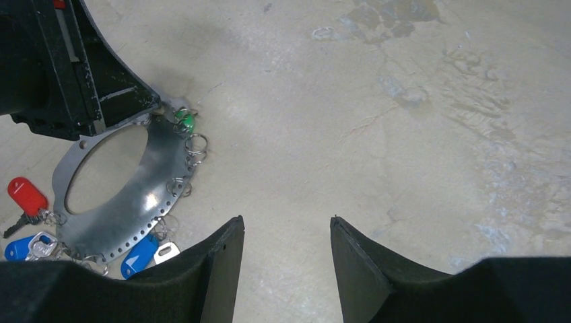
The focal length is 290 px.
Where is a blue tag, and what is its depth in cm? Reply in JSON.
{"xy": [17, 250], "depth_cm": 28.8}
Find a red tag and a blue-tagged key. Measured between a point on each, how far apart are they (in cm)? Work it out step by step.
Red tag: pixel (26, 195), depth ~ 29.1 cm
Blue-tagged key: pixel (141, 254), depth ~ 27.5 cm
Difference in the image plane ~ 13.6 cm
Depth difference = 29.1 - 27.5 = 1.6 cm
Total distance = sqrt(difference in the image plane**2 + depth difference**2) = sqrt(13.6**2 + 1.6**2) = 13.7 cm
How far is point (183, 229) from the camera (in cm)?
27.5
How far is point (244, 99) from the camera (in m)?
0.278
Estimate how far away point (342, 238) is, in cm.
11.8
